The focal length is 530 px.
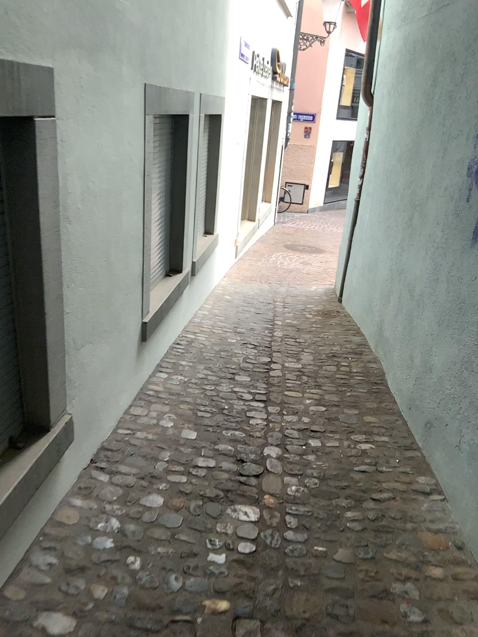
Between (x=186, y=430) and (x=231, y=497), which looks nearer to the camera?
(x=231, y=497)

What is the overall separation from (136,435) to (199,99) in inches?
106

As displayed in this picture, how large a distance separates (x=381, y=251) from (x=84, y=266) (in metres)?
2.82

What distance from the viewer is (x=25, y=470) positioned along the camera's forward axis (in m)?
1.88

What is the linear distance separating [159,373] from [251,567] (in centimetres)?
175

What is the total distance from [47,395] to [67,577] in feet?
2.15

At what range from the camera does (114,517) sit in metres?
2.22

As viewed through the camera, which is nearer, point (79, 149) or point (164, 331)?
point (79, 149)

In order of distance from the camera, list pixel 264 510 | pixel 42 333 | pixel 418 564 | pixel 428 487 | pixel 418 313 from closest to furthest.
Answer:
pixel 42 333
pixel 418 564
pixel 264 510
pixel 428 487
pixel 418 313

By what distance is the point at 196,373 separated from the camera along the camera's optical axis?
3.68 m

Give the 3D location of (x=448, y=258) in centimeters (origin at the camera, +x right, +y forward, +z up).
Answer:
(112, 283, 28)

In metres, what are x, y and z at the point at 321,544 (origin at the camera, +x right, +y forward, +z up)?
(0.35, 2.21, -0.97)

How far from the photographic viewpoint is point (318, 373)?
3887 millimetres

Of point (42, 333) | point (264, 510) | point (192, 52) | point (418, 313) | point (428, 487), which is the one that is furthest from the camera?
point (192, 52)

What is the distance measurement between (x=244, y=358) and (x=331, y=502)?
5.59 feet

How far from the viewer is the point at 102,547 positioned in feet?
6.76

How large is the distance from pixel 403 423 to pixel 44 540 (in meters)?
2.10

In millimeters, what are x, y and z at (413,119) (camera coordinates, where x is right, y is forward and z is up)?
(1244, 3766, 1364)

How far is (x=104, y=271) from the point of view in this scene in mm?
2500

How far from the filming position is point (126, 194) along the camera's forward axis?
2701mm

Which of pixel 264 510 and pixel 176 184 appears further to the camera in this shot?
pixel 176 184

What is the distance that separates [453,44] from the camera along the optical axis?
3.04m

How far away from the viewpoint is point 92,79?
2.07 meters
